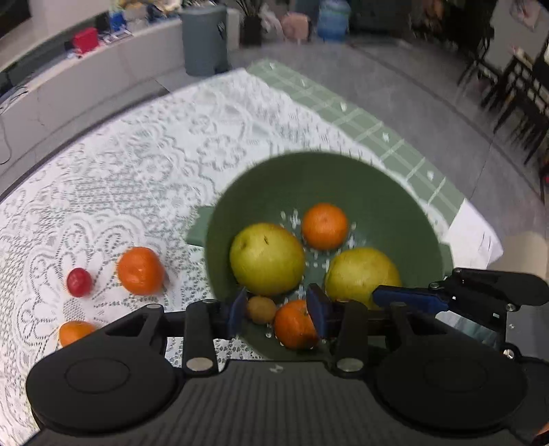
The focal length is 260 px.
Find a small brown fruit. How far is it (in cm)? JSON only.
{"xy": [261, 309], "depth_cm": 20.5}
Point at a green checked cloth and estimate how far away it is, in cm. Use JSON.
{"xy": [343, 113], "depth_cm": 41.4}
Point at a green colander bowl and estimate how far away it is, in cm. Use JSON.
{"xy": [343, 171], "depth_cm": 24.6}
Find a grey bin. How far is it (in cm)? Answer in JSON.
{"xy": [203, 41], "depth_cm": 102.9}
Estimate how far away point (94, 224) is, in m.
0.26
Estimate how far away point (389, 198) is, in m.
0.24
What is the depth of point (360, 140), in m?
0.38
